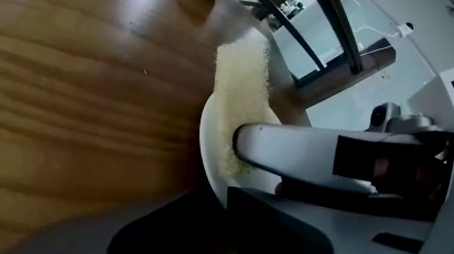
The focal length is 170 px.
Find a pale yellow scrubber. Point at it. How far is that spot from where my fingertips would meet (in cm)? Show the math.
Where the fingertips would meet: at (227, 186), depth: about 11.0 cm
Pale yellow scrubber: at (242, 62), depth: about 9.9 cm
Ahead = object depth - fingertip depth = 9.9 - 11.0 = -1.1 cm
Right of the fingertips: about 0.8 cm
Down from the fingertips: about -8.2 cm
Straight-line distance = sqrt(ahead^2 + right^2 + down^2) = sqrt((-1.1)^2 + 0.8^2 + (-8.2)^2) = 8.3 cm
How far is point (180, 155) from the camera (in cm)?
11.9
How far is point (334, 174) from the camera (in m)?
0.064
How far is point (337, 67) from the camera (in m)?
0.919
